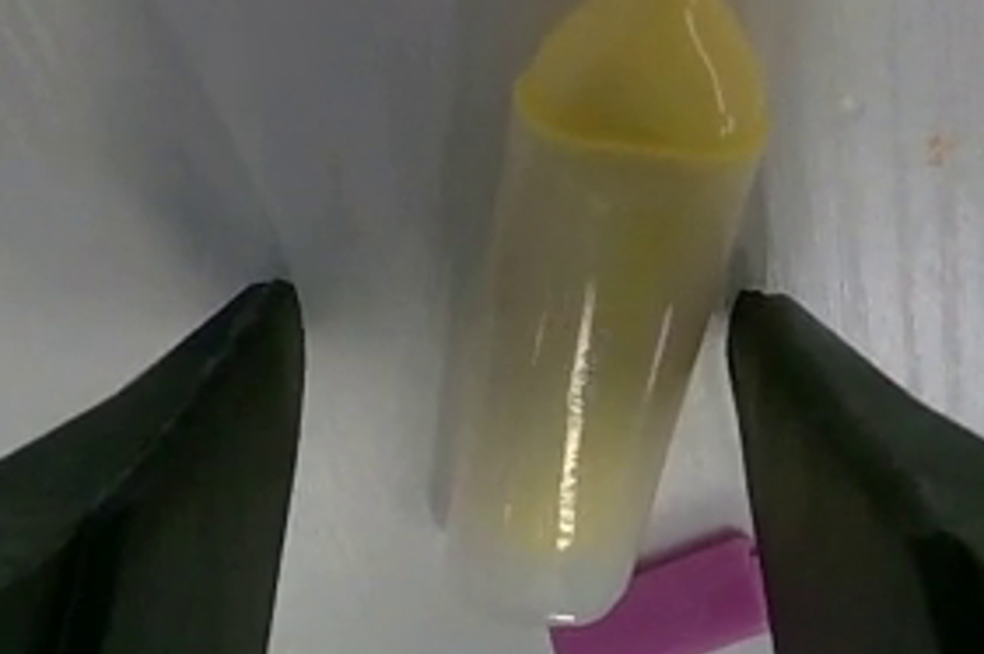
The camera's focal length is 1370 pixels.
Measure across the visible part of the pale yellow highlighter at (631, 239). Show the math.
Physical size ≈ 2.3 cm
Edge pixels: (494, 217), (726, 255)
Size in pixels = √((726 − 494)² + (255 − 217)²) = 235 px
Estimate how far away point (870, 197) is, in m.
0.139
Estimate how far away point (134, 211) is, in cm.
13.8
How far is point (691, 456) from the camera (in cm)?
16.5
